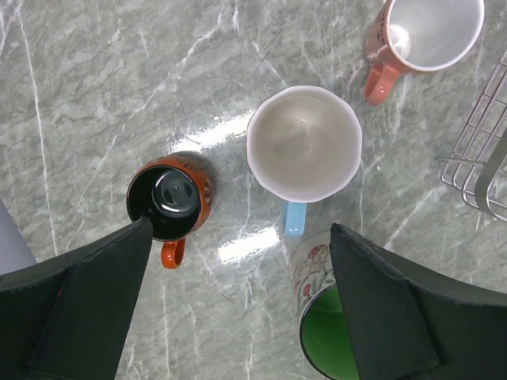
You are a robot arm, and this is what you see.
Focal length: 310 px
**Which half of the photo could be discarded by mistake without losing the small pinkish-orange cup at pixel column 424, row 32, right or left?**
left

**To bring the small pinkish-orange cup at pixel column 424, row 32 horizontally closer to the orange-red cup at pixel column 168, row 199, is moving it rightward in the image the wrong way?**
yes

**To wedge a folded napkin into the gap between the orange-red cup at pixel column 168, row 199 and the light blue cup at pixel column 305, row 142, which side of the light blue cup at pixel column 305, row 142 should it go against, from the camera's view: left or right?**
left

